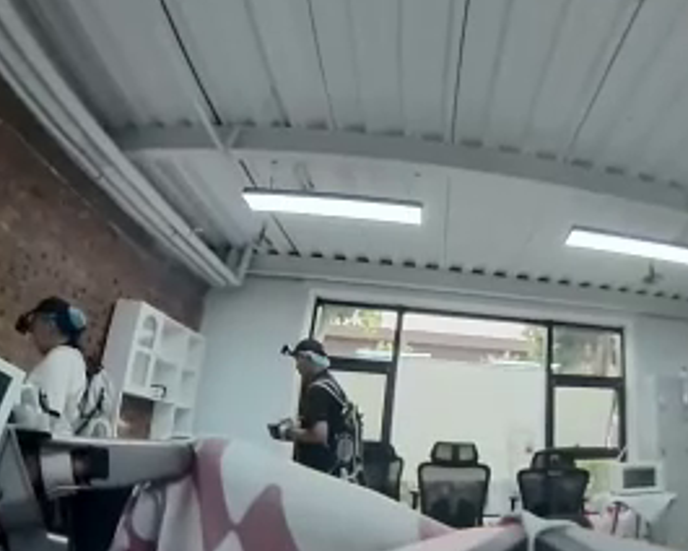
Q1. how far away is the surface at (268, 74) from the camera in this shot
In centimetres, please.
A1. About 229.6 centimetres.

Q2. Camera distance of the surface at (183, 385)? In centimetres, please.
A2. Approximately 392.2 centimetres.

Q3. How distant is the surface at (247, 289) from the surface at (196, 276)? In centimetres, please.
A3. I get 55.5 centimetres.

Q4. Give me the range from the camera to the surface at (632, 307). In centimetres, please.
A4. That's 342.5 centimetres.

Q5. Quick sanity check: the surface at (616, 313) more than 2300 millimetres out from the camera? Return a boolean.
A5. true

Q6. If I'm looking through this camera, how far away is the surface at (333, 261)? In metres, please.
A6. Around 4.291 metres.

